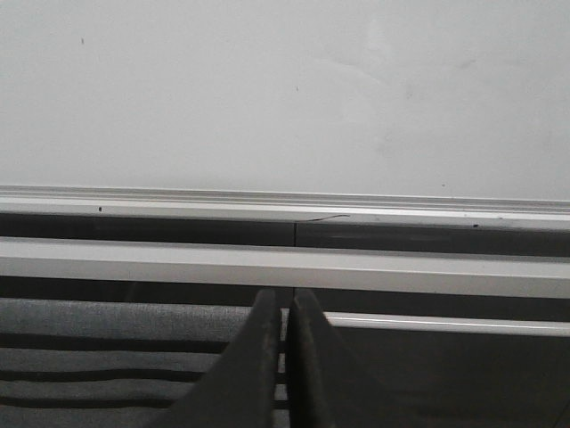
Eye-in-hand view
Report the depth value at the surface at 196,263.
Close to 29.2 centimeters.
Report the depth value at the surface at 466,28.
Close to 20.2 centimeters.
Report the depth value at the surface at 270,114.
Close to 23.3 centimeters.
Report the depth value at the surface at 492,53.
Close to 20.8 centimeters.
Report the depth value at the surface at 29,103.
Close to 24.0 centimeters.
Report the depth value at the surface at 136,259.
Close to 29.5 centimeters.
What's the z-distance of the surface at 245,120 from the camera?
It's 23.7 centimeters away.
